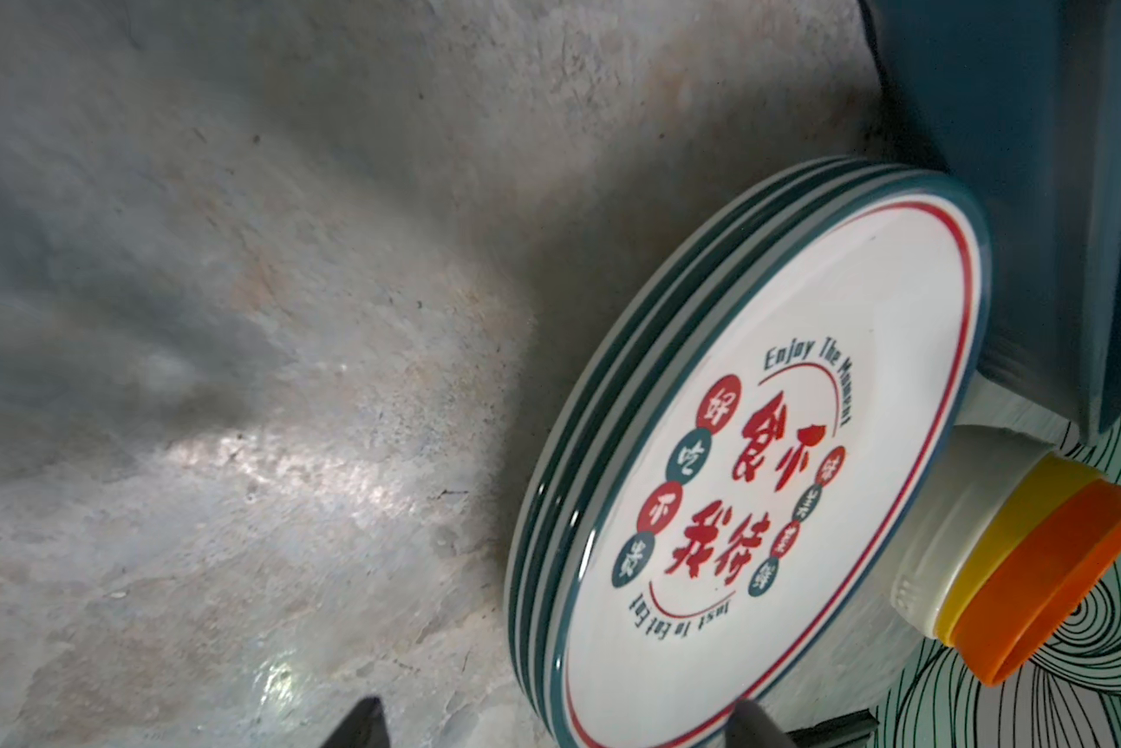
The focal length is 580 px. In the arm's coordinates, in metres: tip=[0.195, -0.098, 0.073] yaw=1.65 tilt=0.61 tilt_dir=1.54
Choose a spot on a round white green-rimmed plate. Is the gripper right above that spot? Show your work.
Round white green-rimmed plate: pixel (808, 392)
Going straight down, the gripper lands at: (388, 491)
Offset right in the picture: about 0.136 m
Offset up in the picture: about -0.008 m (measured in the arm's xy plane; from this camera angle, the point appears above the landing spot)
Picture right, in the arm's axes = (cos(yaw), sin(yaw)) = (cos(1.65), sin(1.65)) = (-0.079, 0.997)
Picture up, in the arm's axes = (-sin(yaw), cos(yaw)) = (-0.997, -0.079)
Move = offset right * picture right + offset up * picture up = 0.136 * (-0.079, 0.997) + (-0.008) * (-0.997, -0.079) = (-0.003, 0.136) m
Target = tip + move = (0.195, -0.098) + (-0.003, 0.136) = (0.192, 0.038) m
Length of the move = sqrt((-0.003)^2 + 0.136^2) = 0.136 m
Lined up (within 0.02 m)? 0.136 >= 0.02, so no
